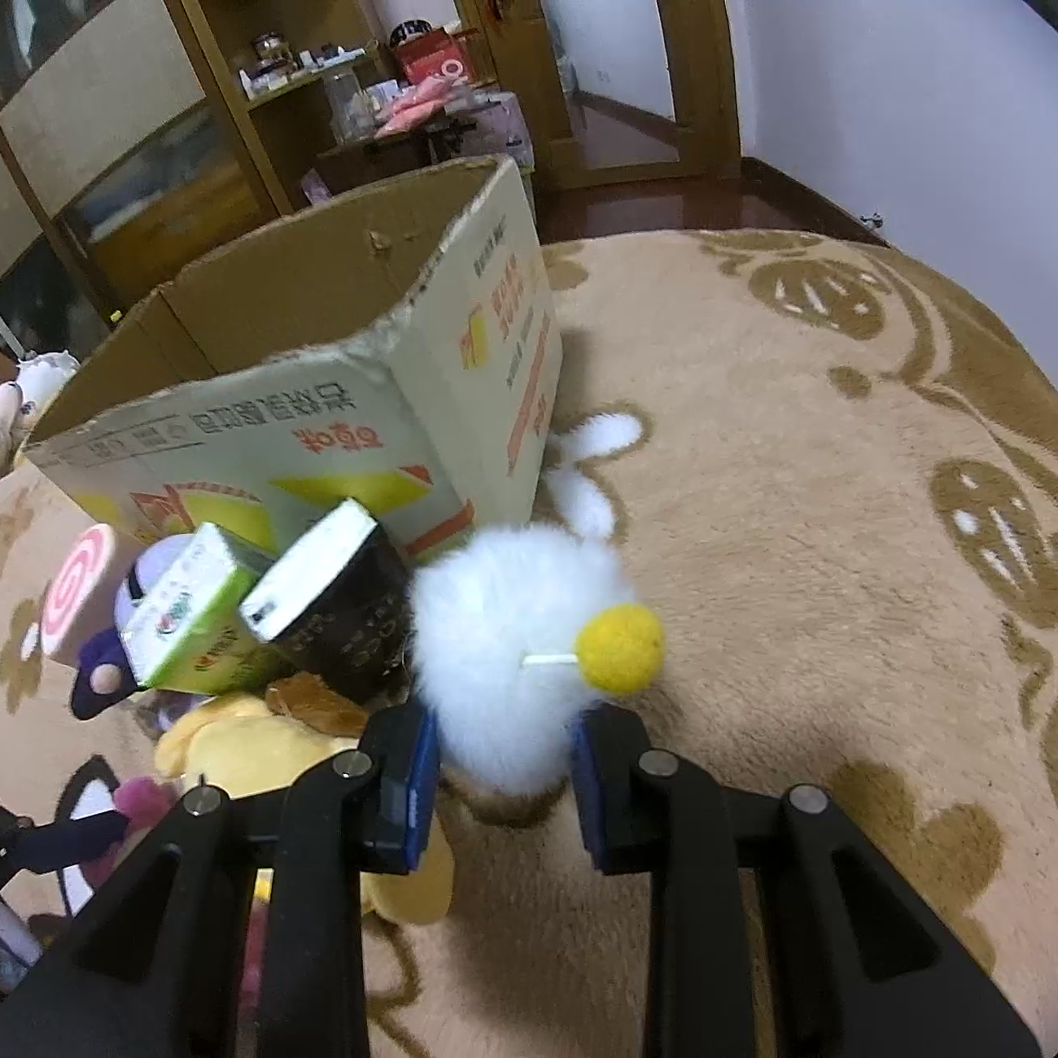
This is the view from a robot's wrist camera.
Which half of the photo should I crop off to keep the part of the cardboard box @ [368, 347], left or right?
right
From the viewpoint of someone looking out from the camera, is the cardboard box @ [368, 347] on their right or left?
left
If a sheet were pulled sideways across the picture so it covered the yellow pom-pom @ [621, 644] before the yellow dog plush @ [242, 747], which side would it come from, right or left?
right
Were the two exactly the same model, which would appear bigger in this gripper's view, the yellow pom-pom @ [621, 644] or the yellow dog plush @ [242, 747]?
the yellow pom-pom
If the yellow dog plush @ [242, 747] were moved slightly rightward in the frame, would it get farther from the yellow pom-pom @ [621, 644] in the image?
no
